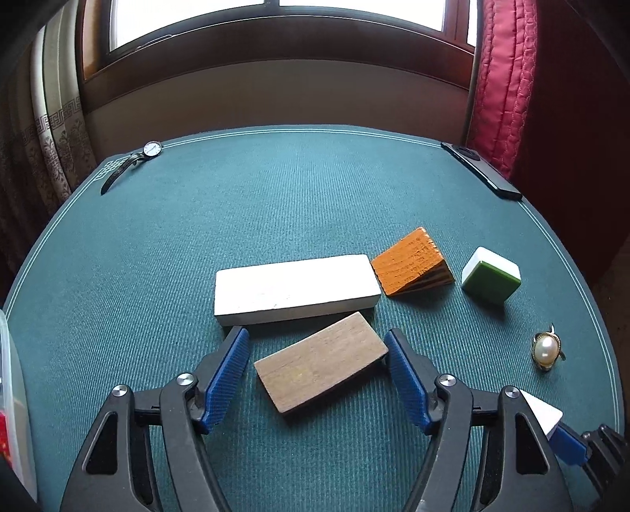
Query: Can the camera see the table right now? True or false?
Result: true
Query: Does the camera see point (508, 234) at a greater distance than the brown block located at (320, 372)? True or false?
Result: true
